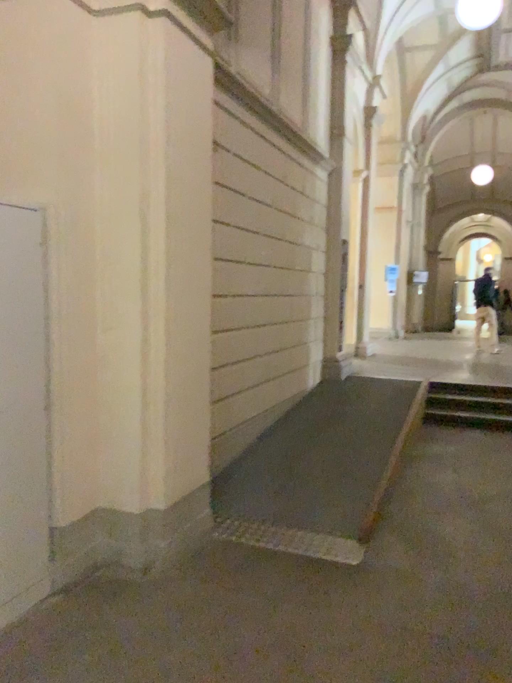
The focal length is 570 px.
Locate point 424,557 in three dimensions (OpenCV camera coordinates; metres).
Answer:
(0.96, 1.25, 3.25)

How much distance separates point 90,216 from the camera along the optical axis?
2902 mm

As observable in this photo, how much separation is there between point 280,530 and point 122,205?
215 centimetres

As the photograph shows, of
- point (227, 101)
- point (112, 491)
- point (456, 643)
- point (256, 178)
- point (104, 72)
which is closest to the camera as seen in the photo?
point (456, 643)

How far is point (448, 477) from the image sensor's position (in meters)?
4.57

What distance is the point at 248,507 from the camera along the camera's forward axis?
3.86 metres

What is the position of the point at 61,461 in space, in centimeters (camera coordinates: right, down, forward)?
(-96, 60, 278)

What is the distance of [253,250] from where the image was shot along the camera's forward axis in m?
4.88

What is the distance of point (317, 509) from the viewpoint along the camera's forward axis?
384 centimetres

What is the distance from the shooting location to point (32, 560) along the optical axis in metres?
2.67

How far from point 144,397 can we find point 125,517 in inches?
26.5

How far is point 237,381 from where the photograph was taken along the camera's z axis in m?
4.72

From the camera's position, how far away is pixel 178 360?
3164 millimetres

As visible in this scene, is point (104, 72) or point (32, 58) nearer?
point (32, 58)

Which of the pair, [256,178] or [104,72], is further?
[256,178]

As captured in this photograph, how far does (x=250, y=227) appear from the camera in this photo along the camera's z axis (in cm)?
481

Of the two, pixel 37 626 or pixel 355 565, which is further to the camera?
pixel 355 565

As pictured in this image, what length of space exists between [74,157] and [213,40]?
1955 mm

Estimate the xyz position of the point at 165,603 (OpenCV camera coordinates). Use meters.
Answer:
(-0.44, 1.27, 2.73)

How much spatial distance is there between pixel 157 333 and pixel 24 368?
2.29 feet

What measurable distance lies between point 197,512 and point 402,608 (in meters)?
1.29

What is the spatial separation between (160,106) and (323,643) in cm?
264

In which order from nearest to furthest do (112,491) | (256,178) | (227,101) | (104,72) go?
(104,72), (112,491), (227,101), (256,178)
